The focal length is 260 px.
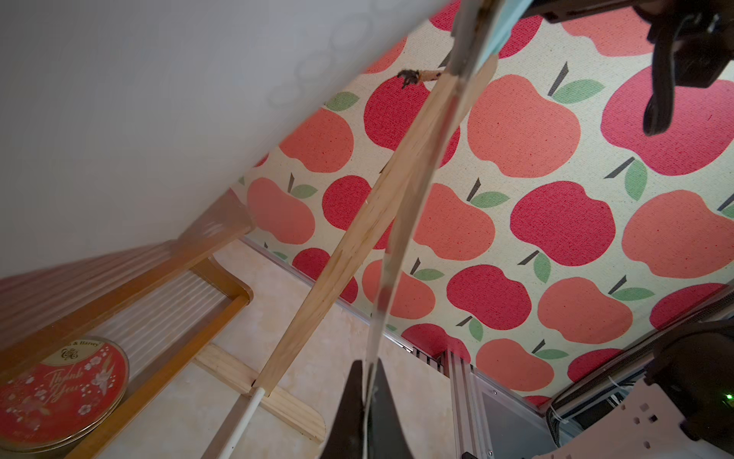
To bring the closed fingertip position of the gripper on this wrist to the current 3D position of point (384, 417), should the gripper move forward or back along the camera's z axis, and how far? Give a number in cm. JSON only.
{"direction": "back", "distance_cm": 2.8}

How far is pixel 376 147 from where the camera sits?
517 mm

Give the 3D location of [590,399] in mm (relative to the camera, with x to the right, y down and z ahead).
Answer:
(524, 375, 588)

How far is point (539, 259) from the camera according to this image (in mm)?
522

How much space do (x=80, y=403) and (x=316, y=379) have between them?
0.282 meters

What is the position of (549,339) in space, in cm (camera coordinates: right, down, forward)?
(42.7, 24.3, 58.4)

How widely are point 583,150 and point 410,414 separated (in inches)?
20.99

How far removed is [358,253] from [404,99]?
1.164ft

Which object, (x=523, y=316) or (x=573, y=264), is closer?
(x=573, y=264)

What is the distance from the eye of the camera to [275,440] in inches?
13.64

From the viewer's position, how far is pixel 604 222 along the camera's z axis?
471 mm

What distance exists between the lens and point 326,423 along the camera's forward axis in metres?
0.393

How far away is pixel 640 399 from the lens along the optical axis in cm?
25.8

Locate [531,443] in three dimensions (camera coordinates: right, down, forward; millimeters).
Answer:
(374, 450, 565)

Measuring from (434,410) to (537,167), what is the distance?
47.4 cm

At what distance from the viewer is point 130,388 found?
1.008 ft

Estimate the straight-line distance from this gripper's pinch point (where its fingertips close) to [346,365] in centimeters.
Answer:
43.7

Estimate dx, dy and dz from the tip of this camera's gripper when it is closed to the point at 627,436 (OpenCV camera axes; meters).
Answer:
(0.266, 0.148, 0.162)

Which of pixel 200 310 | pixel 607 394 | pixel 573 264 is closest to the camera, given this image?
pixel 200 310

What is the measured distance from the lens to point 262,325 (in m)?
0.457

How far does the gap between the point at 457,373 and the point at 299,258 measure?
46.3 centimetres

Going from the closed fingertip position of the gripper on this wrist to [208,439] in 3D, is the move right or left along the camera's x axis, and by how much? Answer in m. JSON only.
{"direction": "left", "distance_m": 0.189}

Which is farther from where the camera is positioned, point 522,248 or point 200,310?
point 522,248

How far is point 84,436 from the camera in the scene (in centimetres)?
25.3

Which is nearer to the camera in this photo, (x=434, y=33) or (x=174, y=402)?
(x=174, y=402)

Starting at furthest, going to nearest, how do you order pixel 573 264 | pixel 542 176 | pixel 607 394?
pixel 607 394 → pixel 573 264 → pixel 542 176

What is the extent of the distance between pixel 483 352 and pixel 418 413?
251mm
